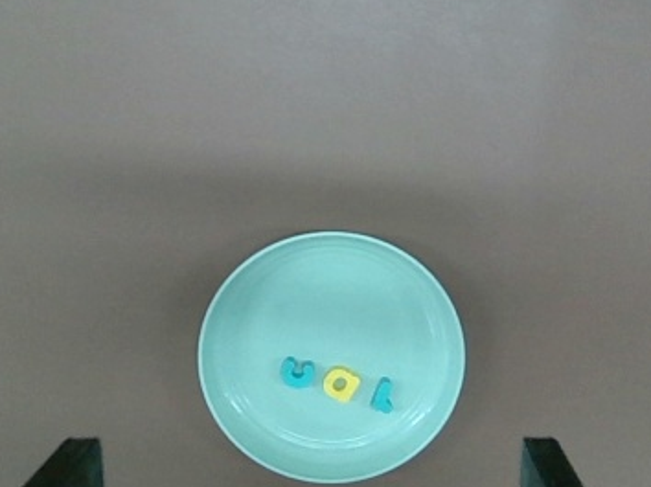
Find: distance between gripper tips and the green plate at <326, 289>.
The separation between the fingertips and the green plate at <326, 289> measures 37.9 centimetres.
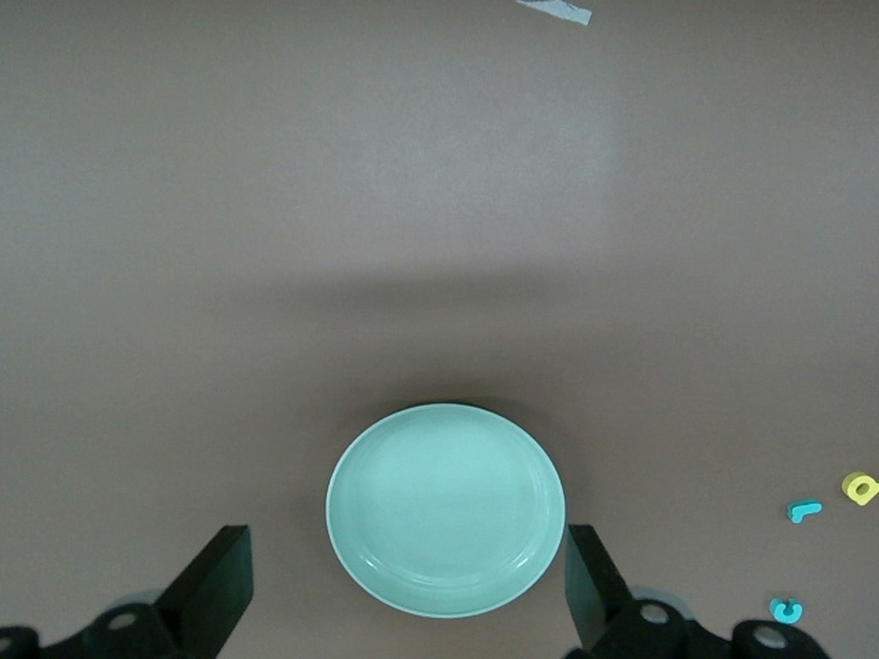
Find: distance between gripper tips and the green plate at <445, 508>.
The separation between the fingertips and the green plate at <445, 508> measures 31.0 centimetres.
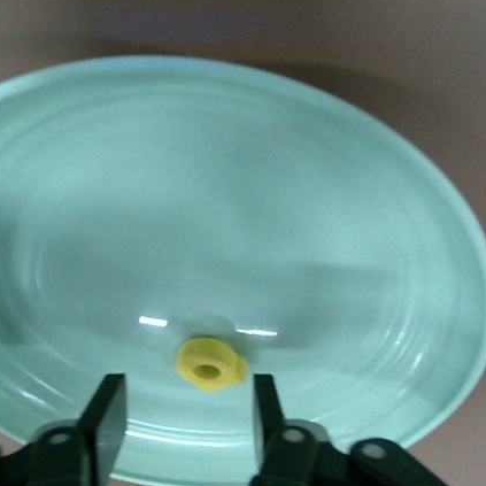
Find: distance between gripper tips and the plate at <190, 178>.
The separation between the fingertips and the plate at <190, 178> measures 8.3 centimetres.
